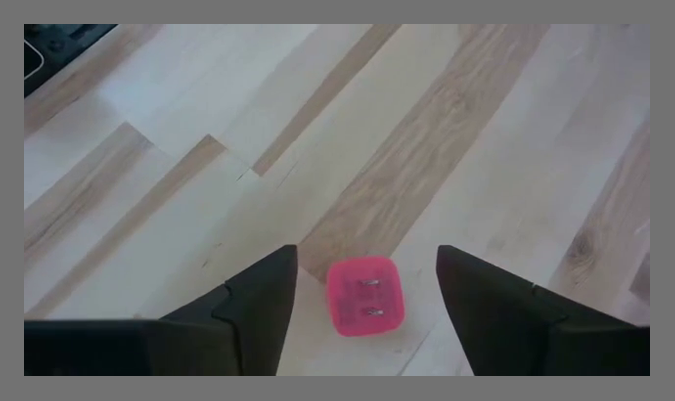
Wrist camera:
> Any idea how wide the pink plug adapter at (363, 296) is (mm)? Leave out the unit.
34
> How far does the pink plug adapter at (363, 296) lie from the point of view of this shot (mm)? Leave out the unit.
143
